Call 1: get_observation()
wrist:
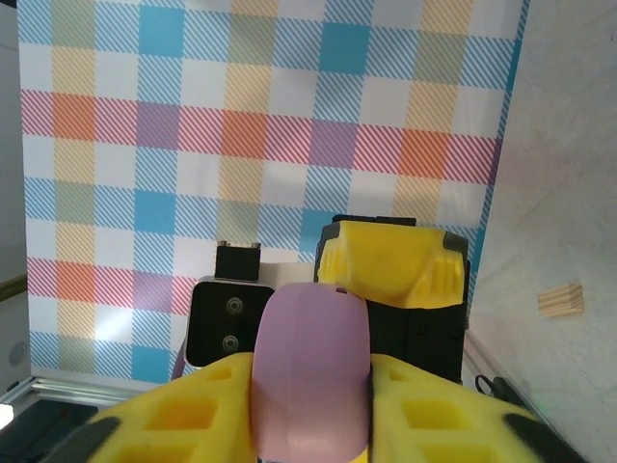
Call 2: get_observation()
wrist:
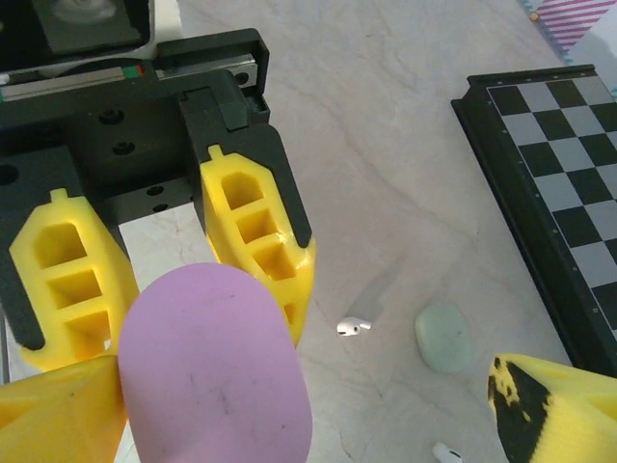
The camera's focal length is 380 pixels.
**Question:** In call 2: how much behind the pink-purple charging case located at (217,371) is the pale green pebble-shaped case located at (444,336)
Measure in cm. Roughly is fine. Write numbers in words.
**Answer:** twenty-four centimetres

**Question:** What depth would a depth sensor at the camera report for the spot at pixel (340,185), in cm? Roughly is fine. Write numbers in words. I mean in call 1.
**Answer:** seventy-five centimetres

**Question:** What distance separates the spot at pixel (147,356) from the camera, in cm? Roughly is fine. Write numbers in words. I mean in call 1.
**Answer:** eighty-six centimetres

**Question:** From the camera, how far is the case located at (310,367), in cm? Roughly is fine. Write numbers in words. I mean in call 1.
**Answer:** eight centimetres

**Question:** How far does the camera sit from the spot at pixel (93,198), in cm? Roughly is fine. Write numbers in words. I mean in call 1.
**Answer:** seventy-nine centimetres

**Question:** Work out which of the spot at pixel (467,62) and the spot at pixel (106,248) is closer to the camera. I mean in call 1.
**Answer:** the spot at pixel (467,62)

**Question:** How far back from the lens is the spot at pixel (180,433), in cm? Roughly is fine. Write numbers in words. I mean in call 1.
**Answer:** six centimetres

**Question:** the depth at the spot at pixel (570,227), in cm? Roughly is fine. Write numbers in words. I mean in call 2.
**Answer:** thirty-seven centimetres

